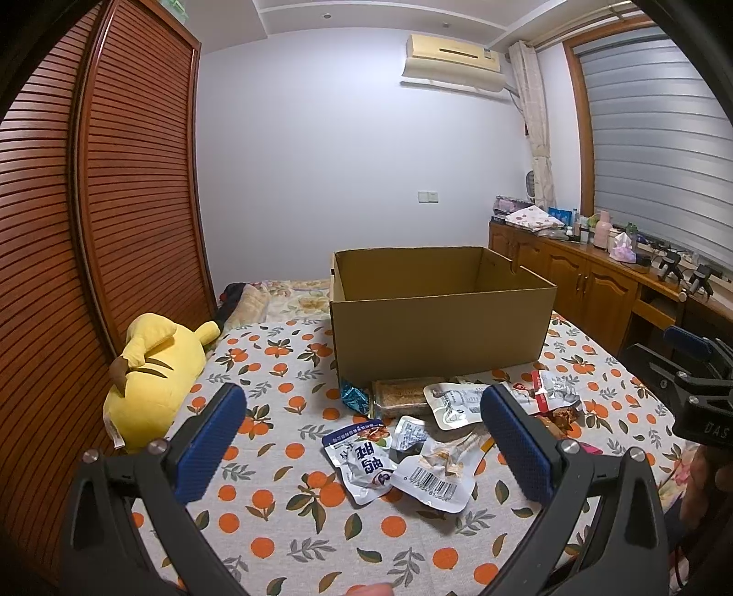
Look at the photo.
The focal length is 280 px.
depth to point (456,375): 35.7 cm
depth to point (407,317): 30.9 cm
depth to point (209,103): 157.1 cm
